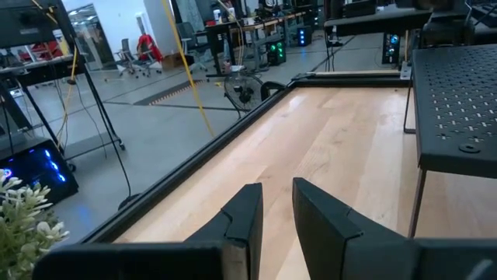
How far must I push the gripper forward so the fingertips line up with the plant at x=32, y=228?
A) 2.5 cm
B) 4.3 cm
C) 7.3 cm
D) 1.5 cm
A
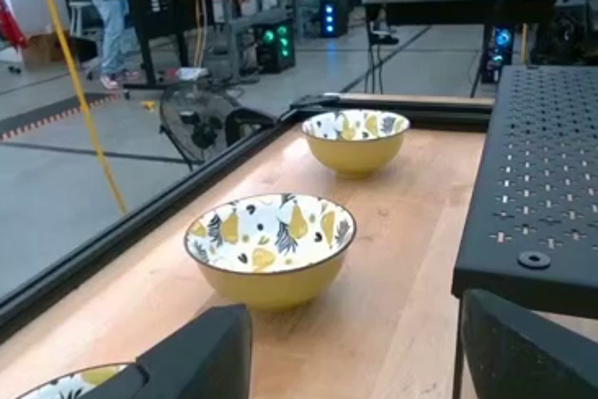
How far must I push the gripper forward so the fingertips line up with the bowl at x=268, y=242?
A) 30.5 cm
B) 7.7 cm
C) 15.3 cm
A
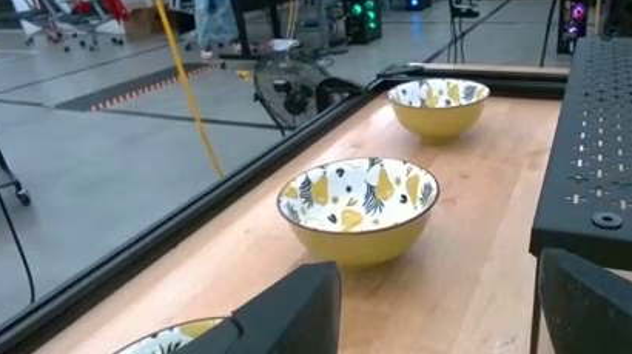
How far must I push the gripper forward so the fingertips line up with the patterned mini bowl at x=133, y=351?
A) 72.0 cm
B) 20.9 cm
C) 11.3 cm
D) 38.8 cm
C
